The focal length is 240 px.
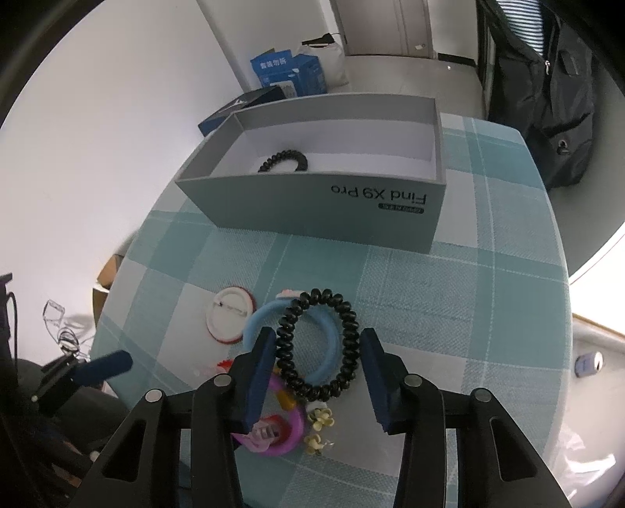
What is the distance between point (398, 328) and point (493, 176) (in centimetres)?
15.5

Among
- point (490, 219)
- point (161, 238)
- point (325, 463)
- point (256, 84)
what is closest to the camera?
point (325, 463)

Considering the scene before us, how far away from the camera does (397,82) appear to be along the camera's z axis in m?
1.123

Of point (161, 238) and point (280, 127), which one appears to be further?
point (161, 238)

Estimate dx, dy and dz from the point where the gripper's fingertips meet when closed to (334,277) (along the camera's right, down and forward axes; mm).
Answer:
(9, -32, 25)

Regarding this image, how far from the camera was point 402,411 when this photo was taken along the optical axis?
6.5 cm

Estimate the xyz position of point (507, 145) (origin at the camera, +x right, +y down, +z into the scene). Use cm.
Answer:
(19.2, -12.7, 16.3)

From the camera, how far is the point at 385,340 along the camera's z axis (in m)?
0.129

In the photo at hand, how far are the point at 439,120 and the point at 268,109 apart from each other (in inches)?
5.66

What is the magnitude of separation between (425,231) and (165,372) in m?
0.214

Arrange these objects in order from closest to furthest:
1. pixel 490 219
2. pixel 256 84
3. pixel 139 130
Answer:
1. pixel 490 219
2. pixel 139 130
3. pixel 256 84

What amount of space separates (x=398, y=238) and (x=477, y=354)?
8.4 cm

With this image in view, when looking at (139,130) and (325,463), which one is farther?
(139,130)

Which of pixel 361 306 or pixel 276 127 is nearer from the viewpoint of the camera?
pixel 361 306

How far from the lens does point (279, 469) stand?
106mm

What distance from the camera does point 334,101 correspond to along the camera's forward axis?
0.508 feet

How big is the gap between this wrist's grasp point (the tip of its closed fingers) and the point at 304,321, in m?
0.021

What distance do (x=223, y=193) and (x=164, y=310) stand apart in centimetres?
11.8

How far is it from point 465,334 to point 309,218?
0.118 metres

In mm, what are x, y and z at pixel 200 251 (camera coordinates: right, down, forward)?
(-107, -17, 198)

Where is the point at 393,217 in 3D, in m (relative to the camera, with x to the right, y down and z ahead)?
(0.040, -0.029, 0.122)

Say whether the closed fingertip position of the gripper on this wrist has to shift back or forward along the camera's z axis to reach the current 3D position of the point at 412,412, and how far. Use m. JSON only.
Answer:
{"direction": "back", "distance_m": 0.065}

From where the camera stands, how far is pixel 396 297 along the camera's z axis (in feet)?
0.451

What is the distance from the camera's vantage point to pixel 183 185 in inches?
6.00

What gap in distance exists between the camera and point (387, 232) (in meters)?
0.137

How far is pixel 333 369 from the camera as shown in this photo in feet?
0.412

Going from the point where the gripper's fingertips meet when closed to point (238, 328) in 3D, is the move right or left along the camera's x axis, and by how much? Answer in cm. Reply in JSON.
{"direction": "left", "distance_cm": 5.6}
